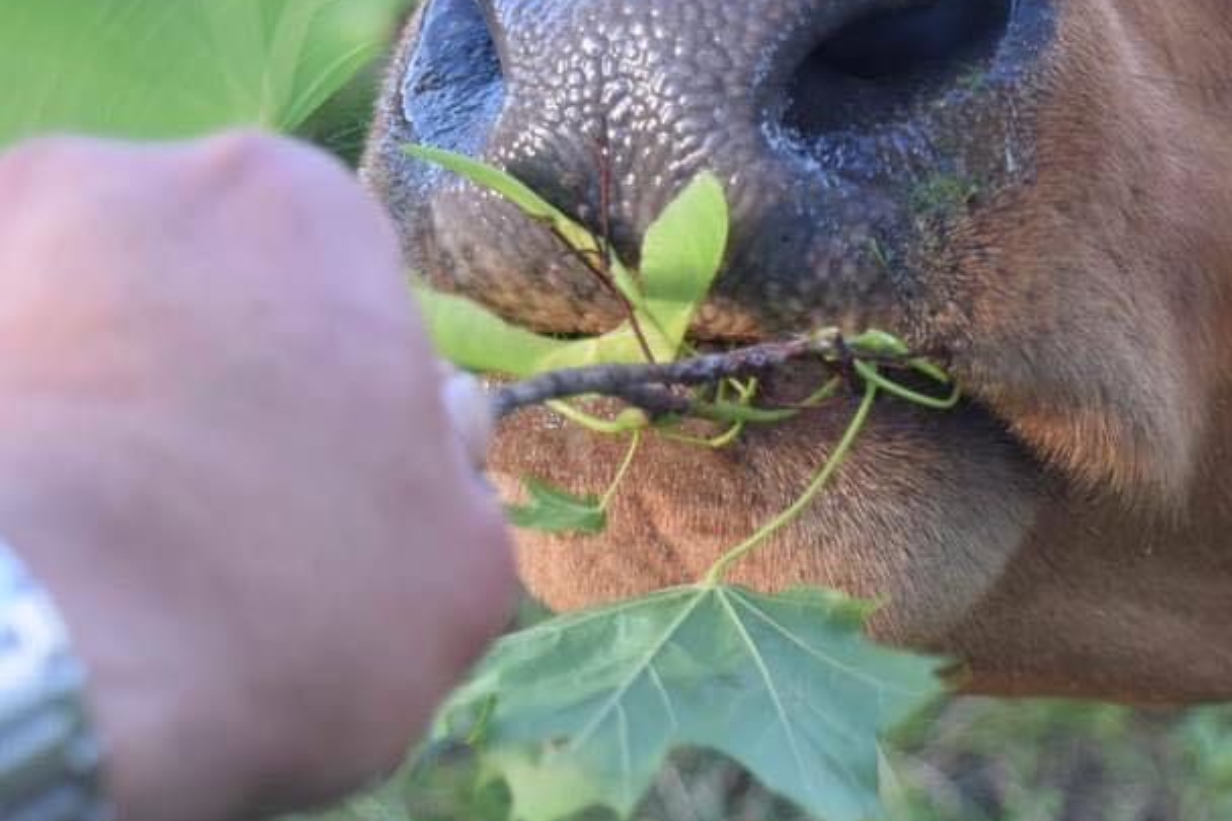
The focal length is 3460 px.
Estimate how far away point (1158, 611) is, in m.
1.00
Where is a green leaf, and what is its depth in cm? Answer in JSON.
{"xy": [694, 696], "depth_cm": 73.3}
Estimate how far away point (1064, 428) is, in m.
0.87
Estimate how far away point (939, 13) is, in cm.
83.6
